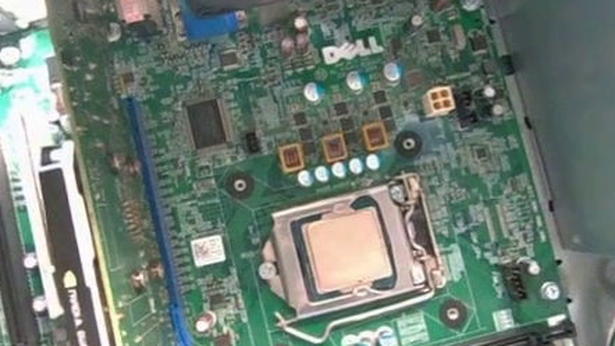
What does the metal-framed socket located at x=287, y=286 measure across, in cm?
about 4.7 cm
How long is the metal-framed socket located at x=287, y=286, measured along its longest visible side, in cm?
about 7.4 cm
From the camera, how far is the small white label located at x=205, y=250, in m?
about 0.235 m
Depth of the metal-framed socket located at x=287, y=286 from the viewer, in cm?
about 23.2 cm
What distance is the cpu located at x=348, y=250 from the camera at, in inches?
about 9.1 in
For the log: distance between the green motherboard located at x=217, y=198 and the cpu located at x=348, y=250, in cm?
about 6.0 cm
